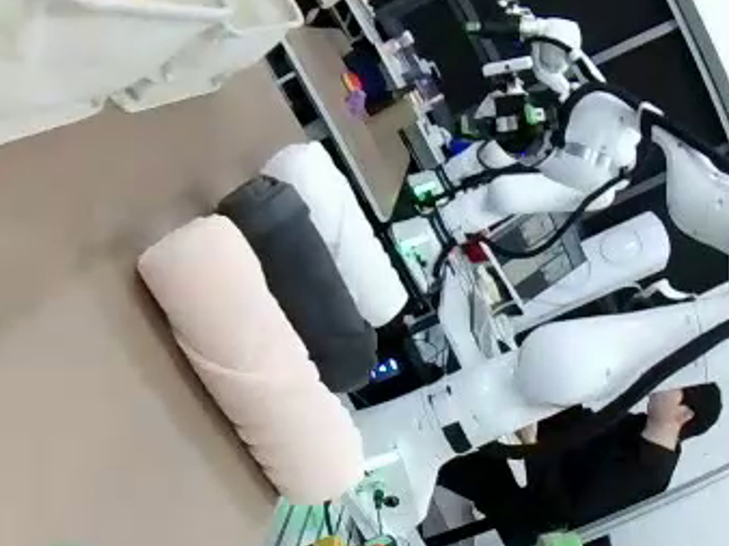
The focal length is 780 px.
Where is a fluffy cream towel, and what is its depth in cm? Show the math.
Position in the image: (203, 273)
Edges: (177, 232), (333, 496)
Size in pixels = sqrt((333 - 177)**2 + (496 - 232)**2) = 307 px
Physical size ~ 21.4 cm
Distance = focal length * physical size / size in pixels = 780 * 21.4 / 307 = 54.4 cm
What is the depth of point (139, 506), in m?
0.42
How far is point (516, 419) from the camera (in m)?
1.01
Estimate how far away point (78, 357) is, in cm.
43.0
